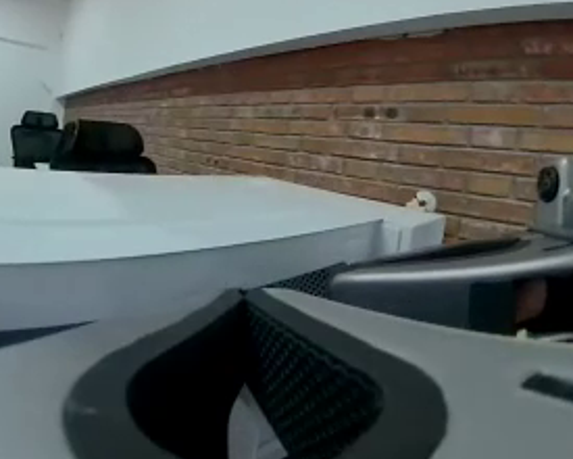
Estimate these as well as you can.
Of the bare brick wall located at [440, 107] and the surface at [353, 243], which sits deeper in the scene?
The bare brick wall located at [440, 107] is the more distant one.
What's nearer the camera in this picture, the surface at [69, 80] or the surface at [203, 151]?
It's the surface at [203, 151].
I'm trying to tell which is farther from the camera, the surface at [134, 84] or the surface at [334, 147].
The surface at [134, 84] is more distant.
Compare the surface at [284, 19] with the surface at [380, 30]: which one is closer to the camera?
Pretty sure it's the surface at [380, 30].
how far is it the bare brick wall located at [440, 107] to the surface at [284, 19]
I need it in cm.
They're about 58.2 centimetres apart.
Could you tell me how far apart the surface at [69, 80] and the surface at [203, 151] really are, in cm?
My estimate is 266.8 centimetres.
